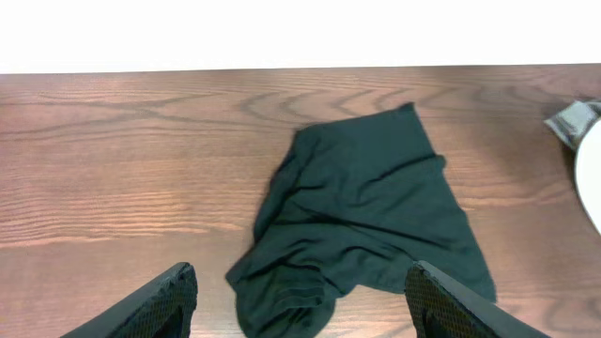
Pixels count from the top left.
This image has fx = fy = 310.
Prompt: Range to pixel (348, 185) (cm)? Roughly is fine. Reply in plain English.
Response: Pixel (348, 185) sits 58 centimeters from the camera.

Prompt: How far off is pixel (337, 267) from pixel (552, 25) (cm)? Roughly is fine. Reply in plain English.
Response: The 3D distance between pixel (552, 25) and pixel (337, 267) comes to 68 centimeters.

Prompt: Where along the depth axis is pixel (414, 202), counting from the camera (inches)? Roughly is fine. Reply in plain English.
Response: The estimated depth of pixel (414, 202) from the camera is 23 inches.

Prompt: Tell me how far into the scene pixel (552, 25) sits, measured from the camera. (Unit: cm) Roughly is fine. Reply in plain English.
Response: Pixel (552, 25) appears at a camera distance of 64 centimeters.

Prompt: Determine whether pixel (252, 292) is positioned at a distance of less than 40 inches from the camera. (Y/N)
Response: Y

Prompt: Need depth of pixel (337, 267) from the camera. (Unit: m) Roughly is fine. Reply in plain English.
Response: Looking through the camera, pixel (337, 267) is about 0.52 meters away.

